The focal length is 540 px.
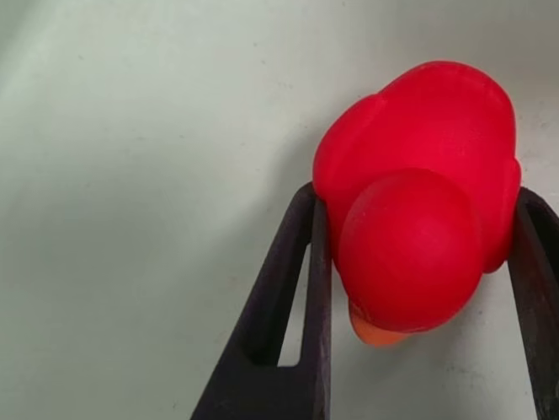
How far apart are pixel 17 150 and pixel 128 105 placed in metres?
0.031

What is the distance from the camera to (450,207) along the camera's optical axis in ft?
0.325

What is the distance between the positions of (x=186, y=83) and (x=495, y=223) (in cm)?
8.3

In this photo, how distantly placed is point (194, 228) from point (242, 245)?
1.3 centimetres

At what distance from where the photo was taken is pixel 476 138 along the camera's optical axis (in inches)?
4.45

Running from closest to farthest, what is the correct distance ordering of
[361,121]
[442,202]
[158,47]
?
[442,202] → [361,121] → [158,47]

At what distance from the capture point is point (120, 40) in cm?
14.6

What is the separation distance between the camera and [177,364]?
0.144m

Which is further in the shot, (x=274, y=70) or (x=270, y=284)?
(x=274, y=70)

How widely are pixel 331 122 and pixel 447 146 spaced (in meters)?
0.033

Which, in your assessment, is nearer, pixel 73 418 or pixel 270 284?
pixel 270 284

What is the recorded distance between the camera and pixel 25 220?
15.1 centimetres

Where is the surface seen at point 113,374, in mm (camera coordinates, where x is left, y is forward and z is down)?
(42, 147, 42)

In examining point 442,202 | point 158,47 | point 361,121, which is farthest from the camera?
point 158,47

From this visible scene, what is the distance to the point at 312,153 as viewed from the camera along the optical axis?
0.136 metres

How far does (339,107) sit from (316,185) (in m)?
0.021

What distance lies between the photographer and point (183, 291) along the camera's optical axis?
0.143 metres

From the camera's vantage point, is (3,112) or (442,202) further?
(3,112)

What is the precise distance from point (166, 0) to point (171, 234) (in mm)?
59

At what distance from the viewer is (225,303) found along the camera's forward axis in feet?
0.463

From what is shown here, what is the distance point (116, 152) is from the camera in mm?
146

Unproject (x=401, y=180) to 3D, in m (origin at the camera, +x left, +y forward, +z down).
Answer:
(-0.024, 0.104, -0.006)

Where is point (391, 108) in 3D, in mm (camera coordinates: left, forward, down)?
(-25, 121, -23)
